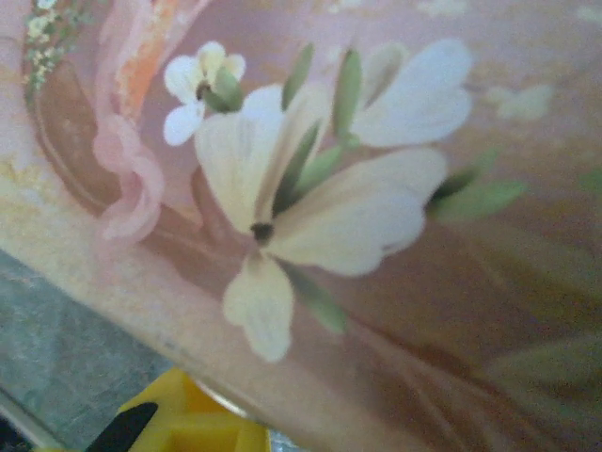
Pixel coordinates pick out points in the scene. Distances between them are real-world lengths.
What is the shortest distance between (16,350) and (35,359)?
0.03 meters

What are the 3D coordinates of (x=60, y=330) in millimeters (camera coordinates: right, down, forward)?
(-196, 87, 292)

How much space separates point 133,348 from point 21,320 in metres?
0.15

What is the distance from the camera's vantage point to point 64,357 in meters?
0.29

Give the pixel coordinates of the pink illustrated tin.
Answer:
(376, 188)

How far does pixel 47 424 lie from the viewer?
0.32m

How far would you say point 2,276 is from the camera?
329 millimetres

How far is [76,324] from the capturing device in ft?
0.92

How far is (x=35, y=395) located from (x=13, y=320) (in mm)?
69

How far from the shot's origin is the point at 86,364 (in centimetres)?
28.1

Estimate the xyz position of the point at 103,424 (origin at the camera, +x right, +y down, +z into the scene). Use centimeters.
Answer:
(-15.3, 15.3, 27.7)

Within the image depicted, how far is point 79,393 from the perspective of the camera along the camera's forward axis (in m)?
0.29

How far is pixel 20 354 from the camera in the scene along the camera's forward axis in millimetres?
328

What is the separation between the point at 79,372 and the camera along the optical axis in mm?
286

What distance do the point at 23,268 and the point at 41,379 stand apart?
9.7 cm
